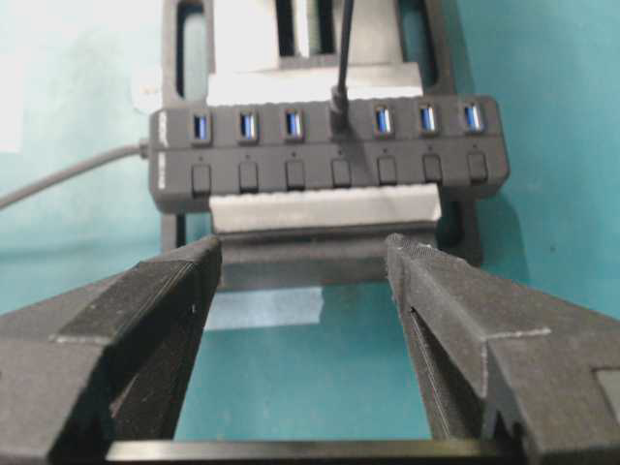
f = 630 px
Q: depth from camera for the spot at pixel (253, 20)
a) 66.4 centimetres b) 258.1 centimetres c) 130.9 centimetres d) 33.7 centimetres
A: d)
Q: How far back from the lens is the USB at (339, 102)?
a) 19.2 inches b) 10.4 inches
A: b)
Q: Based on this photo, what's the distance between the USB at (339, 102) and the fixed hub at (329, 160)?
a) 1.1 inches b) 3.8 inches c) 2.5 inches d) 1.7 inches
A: a)
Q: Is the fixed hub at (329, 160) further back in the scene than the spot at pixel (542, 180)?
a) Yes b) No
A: b)
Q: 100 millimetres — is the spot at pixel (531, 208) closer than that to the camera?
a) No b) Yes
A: a)
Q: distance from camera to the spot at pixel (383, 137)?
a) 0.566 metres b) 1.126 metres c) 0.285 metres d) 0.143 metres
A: c)
